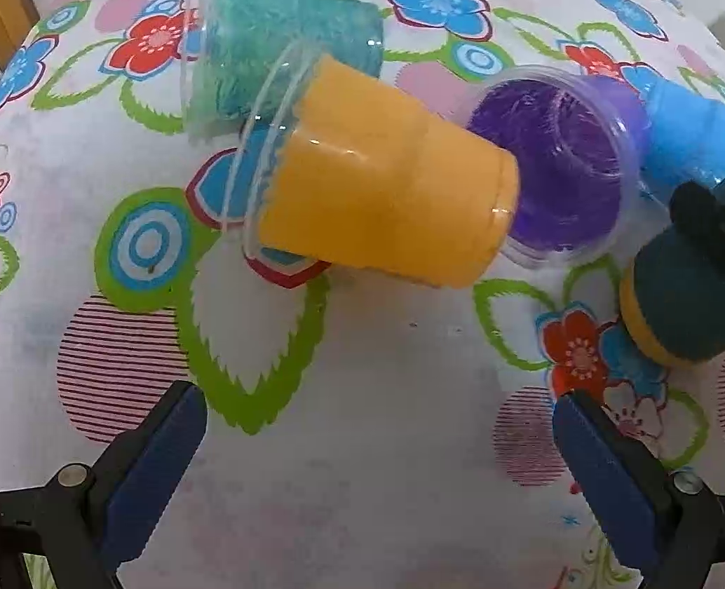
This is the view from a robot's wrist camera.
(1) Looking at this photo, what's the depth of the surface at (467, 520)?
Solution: 0.133 meters.
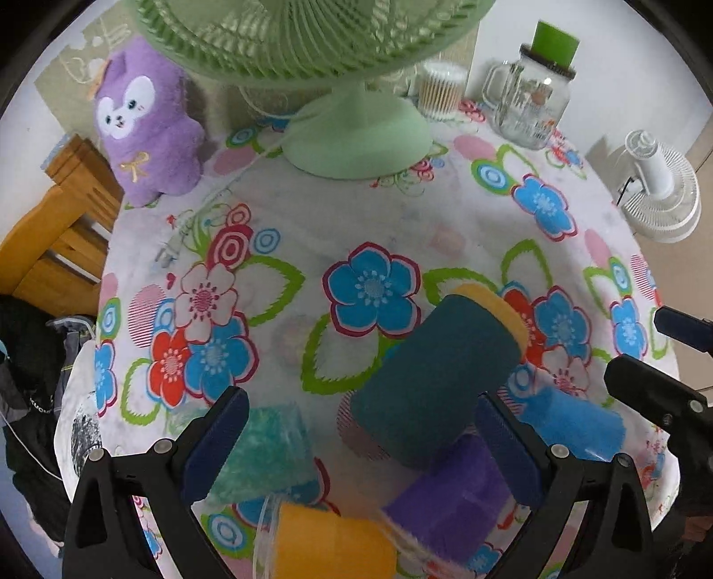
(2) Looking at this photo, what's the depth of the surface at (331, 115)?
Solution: 0.242 meters.
